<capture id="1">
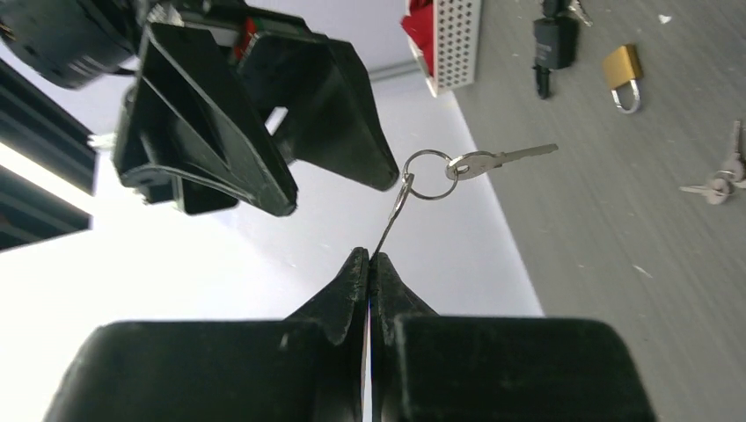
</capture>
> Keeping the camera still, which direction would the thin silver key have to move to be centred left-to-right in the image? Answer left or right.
left
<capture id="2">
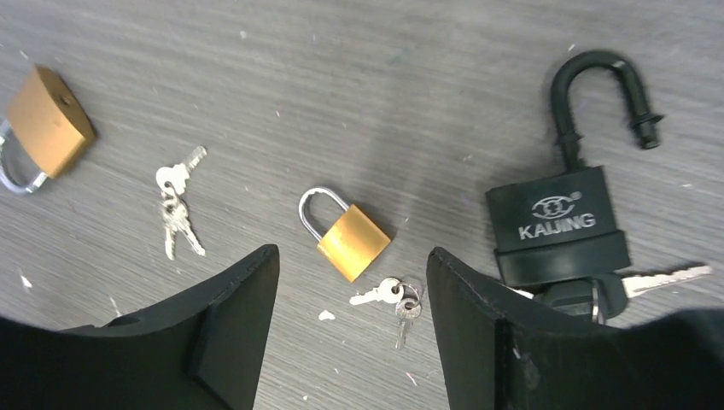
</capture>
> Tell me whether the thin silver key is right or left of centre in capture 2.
left
